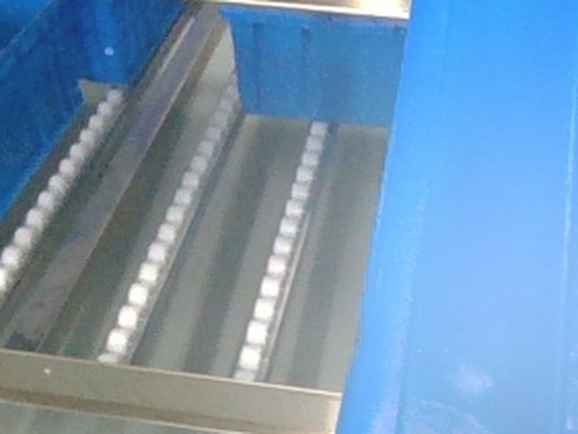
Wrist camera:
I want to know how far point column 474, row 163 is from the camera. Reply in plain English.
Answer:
82 millimetres or so.
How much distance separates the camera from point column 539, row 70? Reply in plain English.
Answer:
87 millimetres or so.
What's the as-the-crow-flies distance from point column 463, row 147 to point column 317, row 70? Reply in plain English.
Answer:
I'd say 989 millimetres.
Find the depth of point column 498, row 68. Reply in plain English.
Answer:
Depth: 88 millimetres.
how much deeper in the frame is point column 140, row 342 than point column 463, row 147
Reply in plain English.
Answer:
Close to 888 millimetres.
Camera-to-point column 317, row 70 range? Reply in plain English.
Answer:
It's about 1058 millimetres away.
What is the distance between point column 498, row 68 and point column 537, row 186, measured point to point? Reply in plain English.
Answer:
About 15 millimetres apart.
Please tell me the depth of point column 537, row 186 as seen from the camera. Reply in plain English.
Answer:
Depth: 80 millimetres.
